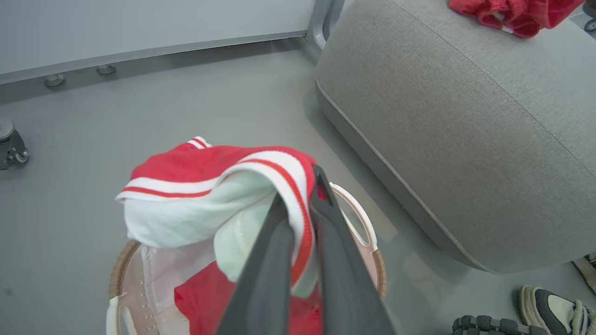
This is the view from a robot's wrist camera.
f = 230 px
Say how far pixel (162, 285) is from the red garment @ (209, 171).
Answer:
24.9 centimeters
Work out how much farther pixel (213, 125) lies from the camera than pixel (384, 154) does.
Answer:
8.0 centimeters
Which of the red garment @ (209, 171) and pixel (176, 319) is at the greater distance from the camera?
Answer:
pixel (176, 319)
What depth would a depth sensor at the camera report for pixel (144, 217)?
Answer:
11.3 centimeters
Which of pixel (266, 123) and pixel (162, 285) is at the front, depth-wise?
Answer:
pixel (162, 285)
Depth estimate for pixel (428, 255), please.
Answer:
50.0 centimeters
